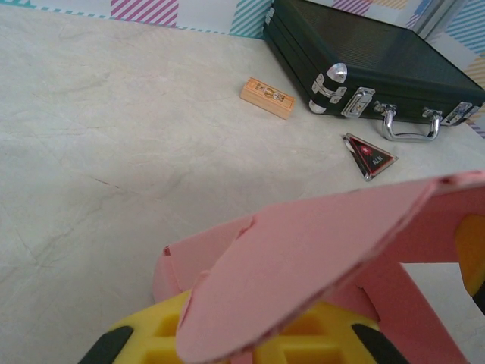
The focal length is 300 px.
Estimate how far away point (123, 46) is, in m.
0.335
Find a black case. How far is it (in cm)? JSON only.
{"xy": [356, 66], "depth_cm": 33.6}
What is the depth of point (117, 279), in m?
0.176
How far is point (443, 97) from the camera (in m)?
0.401
